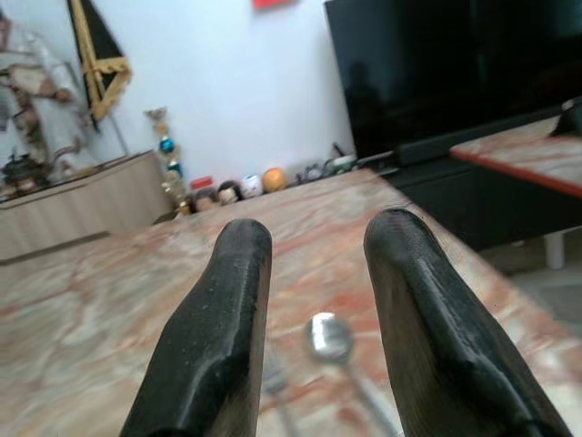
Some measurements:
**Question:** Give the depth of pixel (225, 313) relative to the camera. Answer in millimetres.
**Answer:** Around 63 mm.

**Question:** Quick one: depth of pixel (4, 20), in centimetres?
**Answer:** Around 128.8 cm.

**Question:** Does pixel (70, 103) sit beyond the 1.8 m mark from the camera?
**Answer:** No.

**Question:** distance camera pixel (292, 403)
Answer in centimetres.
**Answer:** Around 30.6 cm.

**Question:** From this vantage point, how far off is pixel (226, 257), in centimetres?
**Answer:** Around 8.2 cm.

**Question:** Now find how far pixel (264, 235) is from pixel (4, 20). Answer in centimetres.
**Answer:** Around 170.8 cm.

